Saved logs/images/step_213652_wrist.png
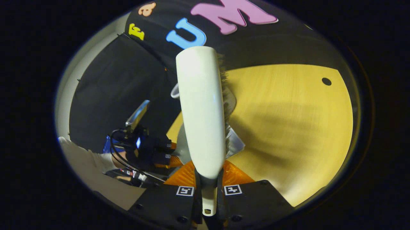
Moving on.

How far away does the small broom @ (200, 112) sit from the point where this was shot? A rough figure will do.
approx. 77 mm
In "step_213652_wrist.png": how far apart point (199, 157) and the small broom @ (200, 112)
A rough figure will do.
approx. 45 mm
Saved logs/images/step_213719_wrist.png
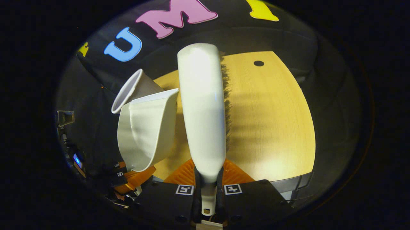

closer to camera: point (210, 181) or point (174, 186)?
point (174, 186)
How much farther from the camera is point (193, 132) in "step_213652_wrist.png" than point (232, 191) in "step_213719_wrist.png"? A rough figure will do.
26 mm
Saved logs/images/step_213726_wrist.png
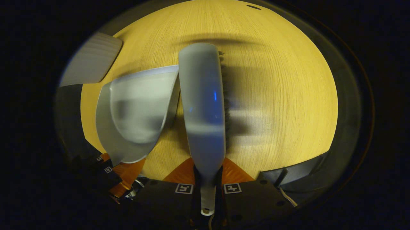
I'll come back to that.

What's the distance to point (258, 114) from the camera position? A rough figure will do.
approx. 115 mm
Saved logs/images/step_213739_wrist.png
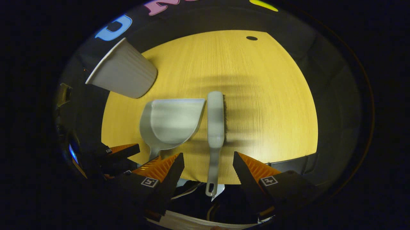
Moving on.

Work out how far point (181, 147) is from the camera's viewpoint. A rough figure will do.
approx. 227 mm
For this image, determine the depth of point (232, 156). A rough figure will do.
approx. 200 mm
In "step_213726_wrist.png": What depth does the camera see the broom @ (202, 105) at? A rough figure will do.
approx. 76 mm
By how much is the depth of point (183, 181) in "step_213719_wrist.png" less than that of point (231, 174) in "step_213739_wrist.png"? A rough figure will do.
116 mm
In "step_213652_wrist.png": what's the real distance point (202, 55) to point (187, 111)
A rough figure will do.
approx. 53 mm
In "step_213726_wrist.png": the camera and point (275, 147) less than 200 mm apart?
yes
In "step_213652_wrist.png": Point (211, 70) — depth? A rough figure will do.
approx. 69 mm
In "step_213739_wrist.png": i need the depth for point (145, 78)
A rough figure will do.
approx. 223 mm
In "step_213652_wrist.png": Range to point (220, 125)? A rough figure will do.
approx. 81 mm
